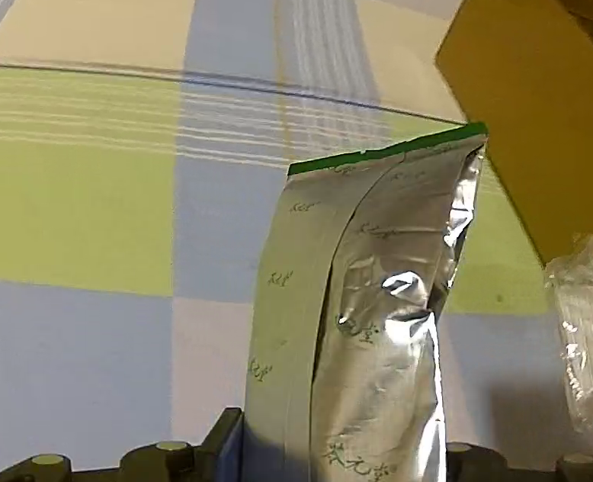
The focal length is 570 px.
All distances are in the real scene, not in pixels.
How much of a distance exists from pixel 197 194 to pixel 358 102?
0.16 meters

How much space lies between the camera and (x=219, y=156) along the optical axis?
0.34m

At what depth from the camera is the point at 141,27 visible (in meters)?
0.40

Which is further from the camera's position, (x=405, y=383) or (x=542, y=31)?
(x=542, y=31)

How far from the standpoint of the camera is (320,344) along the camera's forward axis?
0.12m

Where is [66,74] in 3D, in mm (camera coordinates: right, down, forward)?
(-155, -114, 351)

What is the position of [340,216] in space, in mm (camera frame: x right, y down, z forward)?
(11, -6, 137)

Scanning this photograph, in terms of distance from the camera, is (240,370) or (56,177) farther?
(56,177)

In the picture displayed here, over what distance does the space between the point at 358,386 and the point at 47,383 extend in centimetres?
16.6

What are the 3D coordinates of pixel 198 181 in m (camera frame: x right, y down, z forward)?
(-0.056, -0.035, 0.323)

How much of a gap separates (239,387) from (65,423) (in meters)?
0.08

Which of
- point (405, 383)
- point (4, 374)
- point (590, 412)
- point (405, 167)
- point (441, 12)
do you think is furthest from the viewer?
point (441, 12)

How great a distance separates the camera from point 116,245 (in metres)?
0.28

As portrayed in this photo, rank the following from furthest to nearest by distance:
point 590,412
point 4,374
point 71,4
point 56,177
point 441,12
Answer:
1. point 441,12
2. point 71,4
3. point 56,177
4. point 4,374
5. point 590,412

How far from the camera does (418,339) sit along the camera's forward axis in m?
0.12

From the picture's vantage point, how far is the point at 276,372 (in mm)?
129

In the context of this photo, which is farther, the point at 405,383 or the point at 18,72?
the point at 18,72

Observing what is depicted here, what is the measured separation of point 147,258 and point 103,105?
12.2 centimetres

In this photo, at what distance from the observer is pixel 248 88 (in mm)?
389

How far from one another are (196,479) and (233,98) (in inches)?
12.36

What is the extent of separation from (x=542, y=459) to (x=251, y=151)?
0.25 meters

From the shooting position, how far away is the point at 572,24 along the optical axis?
12.37 inches

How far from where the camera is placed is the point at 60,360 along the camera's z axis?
0.23m
